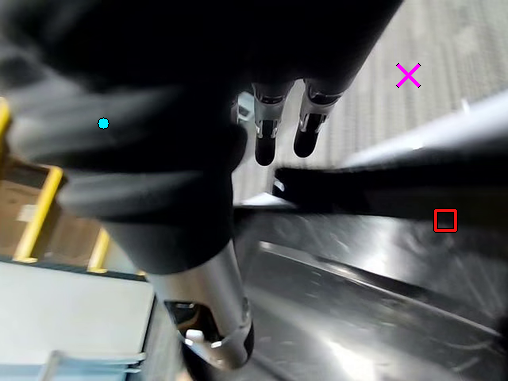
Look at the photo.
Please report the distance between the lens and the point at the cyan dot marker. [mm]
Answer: about 44 mm
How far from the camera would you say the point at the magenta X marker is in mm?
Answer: about 660 mm
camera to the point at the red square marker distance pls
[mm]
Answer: about 120 mm
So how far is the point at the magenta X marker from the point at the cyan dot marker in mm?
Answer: about 846 mm
